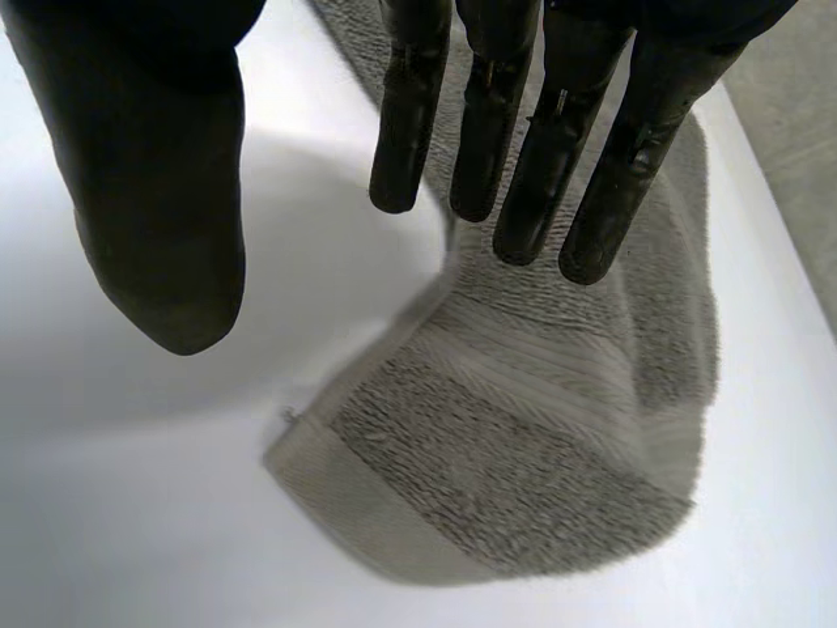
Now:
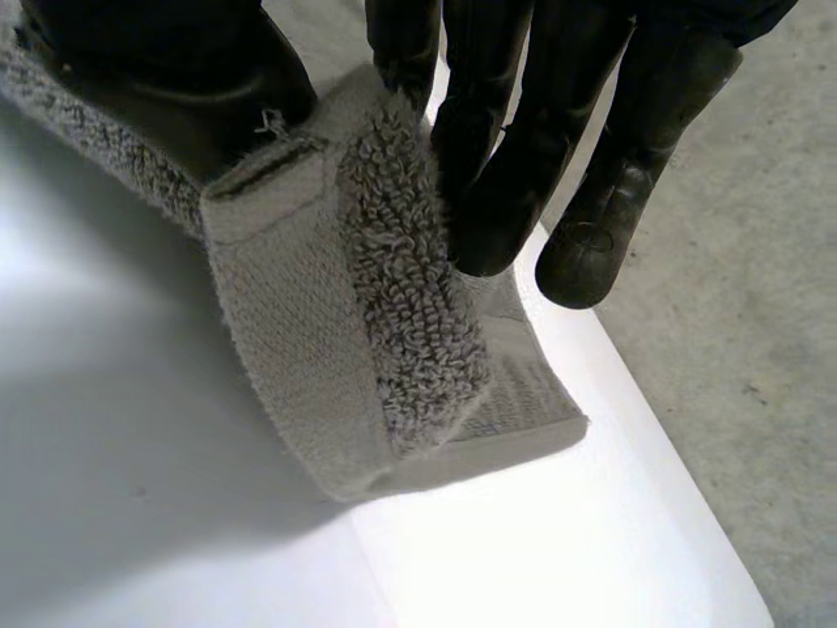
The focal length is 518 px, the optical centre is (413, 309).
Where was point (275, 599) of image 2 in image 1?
[619, 606]
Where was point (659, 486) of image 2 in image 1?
out of view
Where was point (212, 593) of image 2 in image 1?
[589, 594]
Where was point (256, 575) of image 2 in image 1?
[609, 586]
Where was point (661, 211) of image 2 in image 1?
out of view
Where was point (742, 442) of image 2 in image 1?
out of view
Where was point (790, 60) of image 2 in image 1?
out of view
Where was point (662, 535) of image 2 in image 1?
out of view
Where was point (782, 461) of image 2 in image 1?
out of view
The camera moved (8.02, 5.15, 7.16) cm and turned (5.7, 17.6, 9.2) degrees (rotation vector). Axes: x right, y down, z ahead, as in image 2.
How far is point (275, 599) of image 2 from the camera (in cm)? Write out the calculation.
Match in image 1: (619, 606)
Lens distortion: small
With the camera's turn undone = (619, 606) rotated by (-5.7, -17.6, -9.2) degrees = (504, 625)
Disparity in x = 504 - 275 = 229 px
Pixels from centre = 504 - 413 = 91 px
Depth = (focal length × move right - pixels from centre × move ahead) / disparity = (518 × 8.02 - 91 × 7.16) / 229 = (4154.36 - 651.56) / 229 = 3502.8 / 229 = 15.3 cm
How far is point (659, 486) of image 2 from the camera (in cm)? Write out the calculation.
Match in image 1: out of view, so can't triangulate
Estimated depth ≈ 49.4 cm
